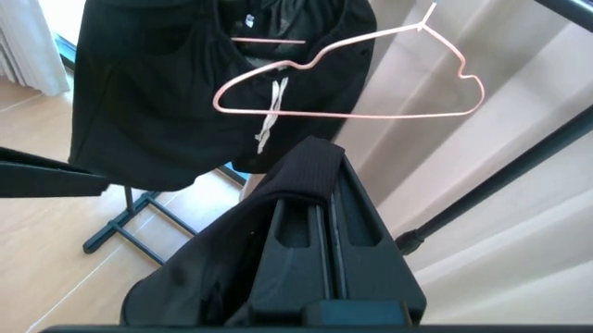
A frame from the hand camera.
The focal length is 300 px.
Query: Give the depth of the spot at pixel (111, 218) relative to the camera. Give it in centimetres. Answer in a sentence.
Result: The spot at pixel (111, 218) sits 114.3 cm from the camera.
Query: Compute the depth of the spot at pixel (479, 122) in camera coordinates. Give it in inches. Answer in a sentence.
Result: From the lens, the spot at pixel (479, 122) is about 22.3 in away.
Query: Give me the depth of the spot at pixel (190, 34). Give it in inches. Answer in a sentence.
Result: The z-distance from the camera to the spot at pixel (190, 34) is 14.8 in.
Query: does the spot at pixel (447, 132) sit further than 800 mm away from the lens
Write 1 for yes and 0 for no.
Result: 0
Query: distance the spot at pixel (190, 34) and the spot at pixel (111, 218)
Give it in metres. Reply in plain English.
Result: Straight-line distance, the spot at pixel (190, 34) to the spot at pixel (111, 218): 1.027 m.
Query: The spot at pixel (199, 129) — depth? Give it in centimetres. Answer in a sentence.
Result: The spot at pixel (199, 129) appears at a camera distance of 54.4 cm.
